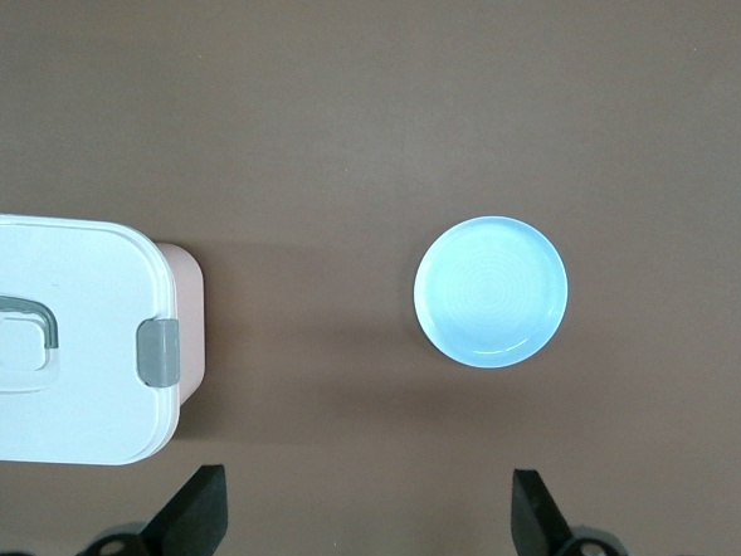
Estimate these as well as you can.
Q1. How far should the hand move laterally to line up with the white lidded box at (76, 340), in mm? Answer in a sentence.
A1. The lateral offset of the white lidded box from the gripper fingertips is 298 mm to the left.

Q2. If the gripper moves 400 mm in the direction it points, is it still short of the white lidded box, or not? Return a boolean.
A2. False

